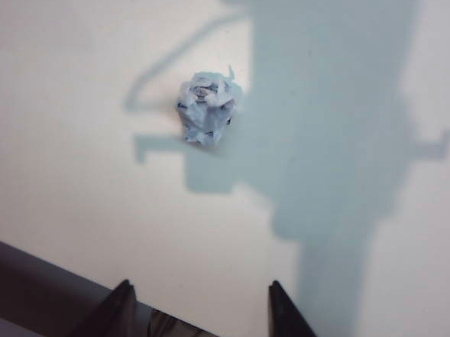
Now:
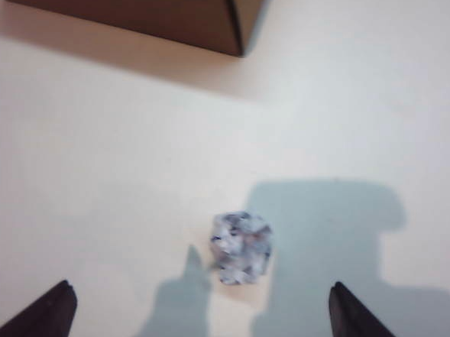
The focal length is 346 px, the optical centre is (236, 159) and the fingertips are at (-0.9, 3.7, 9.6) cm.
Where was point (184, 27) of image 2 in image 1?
out of view
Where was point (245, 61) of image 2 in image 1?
out of view
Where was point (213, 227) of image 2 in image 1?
[180, 93]
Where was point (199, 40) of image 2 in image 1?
out of view
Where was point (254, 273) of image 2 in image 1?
[214, 137]
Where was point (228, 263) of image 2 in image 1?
[193, 125]
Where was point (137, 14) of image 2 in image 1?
out of view
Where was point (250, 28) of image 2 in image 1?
out of view
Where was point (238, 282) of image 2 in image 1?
[200, 142]
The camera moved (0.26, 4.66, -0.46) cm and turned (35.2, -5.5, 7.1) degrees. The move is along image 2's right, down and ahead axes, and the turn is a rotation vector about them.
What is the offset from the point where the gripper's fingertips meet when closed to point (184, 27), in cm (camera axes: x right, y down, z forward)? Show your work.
In image 1: out of view, so can't triangulate
Estimated depth ≈ 21.8 cm
Right of the camera = (x − centre x) × depth / focal length = (184 − 236) × 21.8 / 346 = -3.3 cm
Down from the camera = (y − centre y) × depth / focal length = (27 − 159) × 21.8 / 346 = -8.3 cm
From the fingertips = (right, down, depth) − fingertips = (-3.3, -8.3, 21.8) − (-0.9, 3.7, 9.6) = (-2.4, -12.0, 12.2) cm
Would the fingertips close on that exact spot? no
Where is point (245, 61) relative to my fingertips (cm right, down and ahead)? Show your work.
In image 1: out of view, so can't triangulate
Estimated depth ≈ 22.9 cm
Right of the camera = (x − centre x) × depth / focal length = (245 − 236) × 22.9 / 346 = 0.6 cm
Down from the camera = (y − centre y) × depth / focal length = (61 − 159) × 22.9 / 346 = -6.5 cm
From the fingertips = (right, down, depth) − fingertips = (0.6, -6.5, 22.9) − (-0.9, 3.7, 9.6) = (1.5, -10.2, 13.3) cm
Would the fingertips close on that exact spot? no
